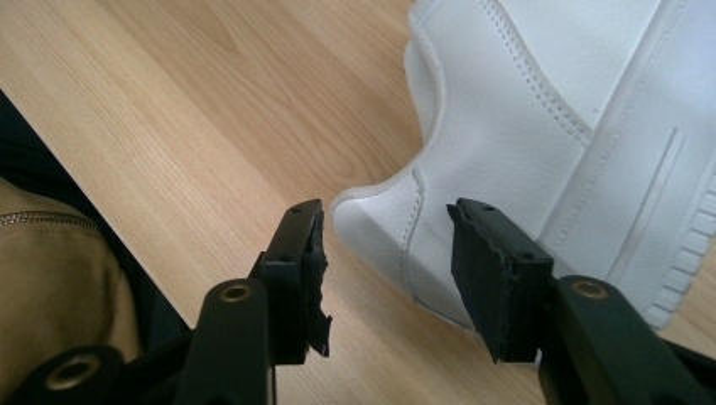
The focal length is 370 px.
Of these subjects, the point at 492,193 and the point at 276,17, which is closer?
the point at 492,193

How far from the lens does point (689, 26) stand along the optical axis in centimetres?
9.7

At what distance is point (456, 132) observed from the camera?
0.364ft

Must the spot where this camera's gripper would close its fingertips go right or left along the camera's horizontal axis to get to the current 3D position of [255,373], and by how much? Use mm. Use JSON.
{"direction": "left", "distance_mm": 23}

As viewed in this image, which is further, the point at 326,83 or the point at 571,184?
the point at 326,83

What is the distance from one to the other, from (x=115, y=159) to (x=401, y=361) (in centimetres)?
19.4

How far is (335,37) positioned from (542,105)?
0.141 meters

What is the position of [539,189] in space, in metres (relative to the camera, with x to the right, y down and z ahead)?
(0.051, -0.004, 0.103)

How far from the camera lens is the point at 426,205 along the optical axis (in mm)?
112

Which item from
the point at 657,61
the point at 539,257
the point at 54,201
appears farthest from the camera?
the point at 54,201

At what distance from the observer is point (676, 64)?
97 millimetres

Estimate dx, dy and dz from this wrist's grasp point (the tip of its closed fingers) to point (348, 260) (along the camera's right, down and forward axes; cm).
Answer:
(-1.3, 2.3, 7.4)

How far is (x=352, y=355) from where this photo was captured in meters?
0.178

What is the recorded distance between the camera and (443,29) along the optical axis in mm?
121

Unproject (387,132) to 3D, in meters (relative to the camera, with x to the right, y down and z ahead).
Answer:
(0.016, -0.037, 0.196)

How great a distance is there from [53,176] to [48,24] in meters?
0.123

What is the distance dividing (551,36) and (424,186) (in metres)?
0.057

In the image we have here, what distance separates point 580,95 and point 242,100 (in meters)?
0.170

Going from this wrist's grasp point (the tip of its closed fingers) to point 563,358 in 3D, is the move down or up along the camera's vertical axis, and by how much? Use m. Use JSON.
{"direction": "down", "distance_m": 0.021}

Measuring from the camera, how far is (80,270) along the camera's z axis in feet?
0.812

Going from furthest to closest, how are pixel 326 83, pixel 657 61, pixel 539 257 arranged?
pixel 326 83
pixel 657 61
pixel 539 257

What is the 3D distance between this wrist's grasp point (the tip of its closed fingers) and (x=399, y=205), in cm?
0.8

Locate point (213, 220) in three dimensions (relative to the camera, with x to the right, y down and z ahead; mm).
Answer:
(-78, 10, 199)

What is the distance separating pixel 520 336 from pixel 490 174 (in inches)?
1.91

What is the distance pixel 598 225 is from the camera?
97mm

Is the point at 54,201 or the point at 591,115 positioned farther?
the point at 54,201

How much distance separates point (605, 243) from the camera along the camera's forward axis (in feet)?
0.317
